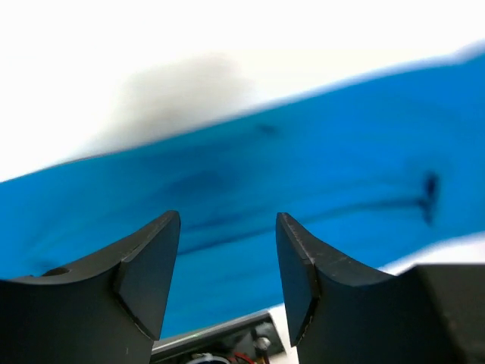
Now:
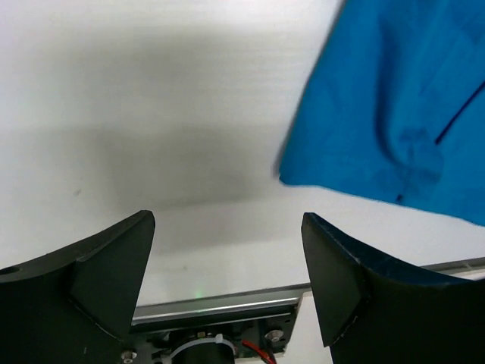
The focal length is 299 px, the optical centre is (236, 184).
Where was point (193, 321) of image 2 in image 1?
[188, 345]
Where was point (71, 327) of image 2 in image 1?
on the gripper
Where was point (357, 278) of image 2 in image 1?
on the gripper
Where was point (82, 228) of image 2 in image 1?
hidden
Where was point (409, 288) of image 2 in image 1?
on the gripper
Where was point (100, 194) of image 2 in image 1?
hidden
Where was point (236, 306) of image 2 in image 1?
[218, 327]
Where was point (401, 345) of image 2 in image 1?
on the gripper
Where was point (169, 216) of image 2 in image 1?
hidden
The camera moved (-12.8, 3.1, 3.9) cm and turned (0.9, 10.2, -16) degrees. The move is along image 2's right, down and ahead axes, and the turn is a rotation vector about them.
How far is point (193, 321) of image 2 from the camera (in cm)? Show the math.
In image 1: (188, 345)
Lens distortion: small
Without the rotation = (188, 345) rotated by (-0.9, -10.2, 16) degrees = (84, 332)
Disparity in x = 84 - 193 = -109 px
Pixels from centre = 84 - 236 = -152 px
Depth = (focal length * move right - pixels from centre * move ahead) / disparity = (299 * (-12.8) - (-152) * 3.9) / (-109) = (-3827.2 - (-592.8)) / (-109) = -3234.4 / (-109) = 29.7 cm
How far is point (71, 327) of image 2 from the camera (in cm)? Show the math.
In image 1: it moves with the camera, so can't triangulate
Depth by eye: about 7.9 cm
